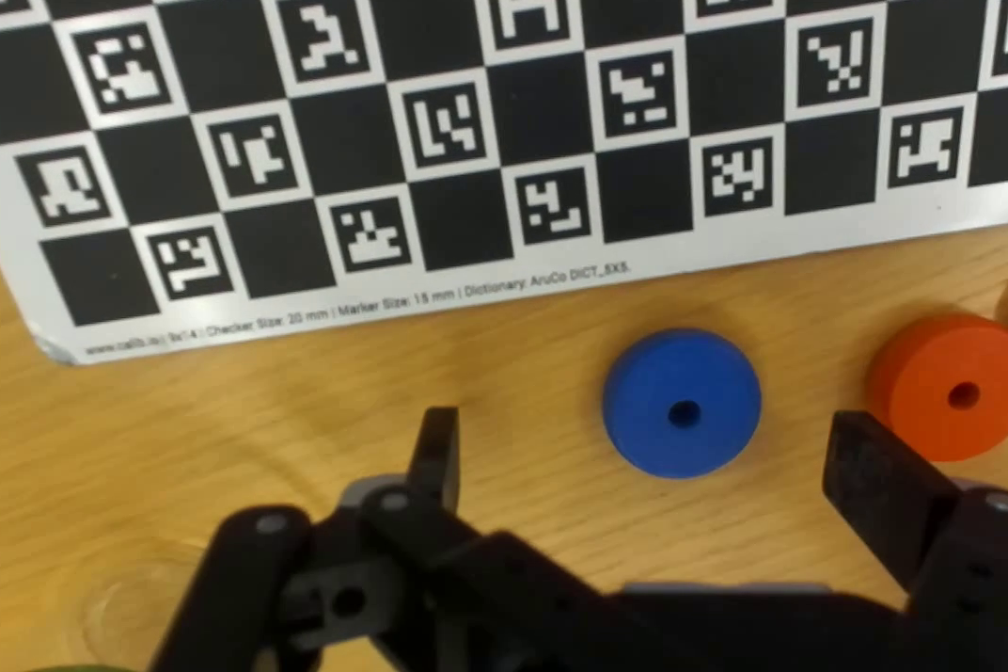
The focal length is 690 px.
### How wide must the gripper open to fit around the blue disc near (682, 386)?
The blue disc near (682, 386) is roughly 3.7 centimeters across.

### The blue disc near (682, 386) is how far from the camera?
The distance between the lens and the blue disc near (682, 386) is 16.2 centimeters.

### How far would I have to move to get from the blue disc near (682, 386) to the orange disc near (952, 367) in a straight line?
A string stretched from the blue disc near (682, 386) to the orange disc near (952, 367) would measure 6.4 centimeters.

